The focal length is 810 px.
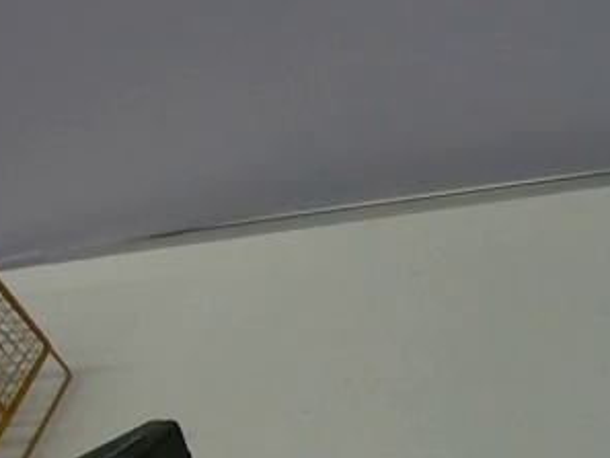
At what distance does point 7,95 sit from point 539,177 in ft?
1.78

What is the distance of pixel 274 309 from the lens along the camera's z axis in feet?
2.45

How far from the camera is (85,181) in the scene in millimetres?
938

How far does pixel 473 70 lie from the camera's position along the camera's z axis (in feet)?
2.44

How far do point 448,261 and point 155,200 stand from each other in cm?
36.9

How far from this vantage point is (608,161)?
77.4cm

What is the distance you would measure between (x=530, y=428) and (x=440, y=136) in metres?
0.35

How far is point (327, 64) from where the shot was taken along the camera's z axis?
0.78 m

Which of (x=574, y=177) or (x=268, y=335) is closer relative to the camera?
(x=268, y=335)

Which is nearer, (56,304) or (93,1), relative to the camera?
(93,1)

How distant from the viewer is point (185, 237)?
0.94 meters

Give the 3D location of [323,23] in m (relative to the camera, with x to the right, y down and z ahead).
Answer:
(0.019, -0.180, 0.747)

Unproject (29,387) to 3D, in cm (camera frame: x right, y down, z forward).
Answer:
(-23.9, 14.0, 73.4)

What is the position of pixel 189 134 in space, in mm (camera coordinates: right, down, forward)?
(-114, -94, 865)

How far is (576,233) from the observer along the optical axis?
0.69 m

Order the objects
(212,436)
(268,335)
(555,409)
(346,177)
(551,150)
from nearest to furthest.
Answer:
(555,409) → (212,436) → (268,335) → (551,150) → (346,177)

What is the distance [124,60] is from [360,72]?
8.91 inches

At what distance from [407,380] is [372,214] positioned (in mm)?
267

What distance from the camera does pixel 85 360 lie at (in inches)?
30.99

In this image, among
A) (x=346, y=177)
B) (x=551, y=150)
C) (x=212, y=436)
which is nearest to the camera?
(x=212, y=436)

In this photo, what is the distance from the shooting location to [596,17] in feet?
2.23

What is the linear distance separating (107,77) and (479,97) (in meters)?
0.36

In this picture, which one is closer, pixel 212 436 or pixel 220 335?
pixel 212 436
